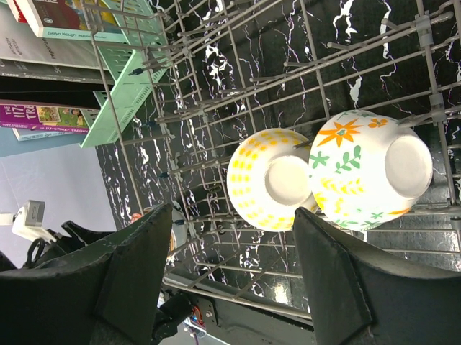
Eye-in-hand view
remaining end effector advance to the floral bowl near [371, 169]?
0.067 metres.
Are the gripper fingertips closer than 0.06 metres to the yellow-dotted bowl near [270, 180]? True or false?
False.
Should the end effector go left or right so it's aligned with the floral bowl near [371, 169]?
Right.
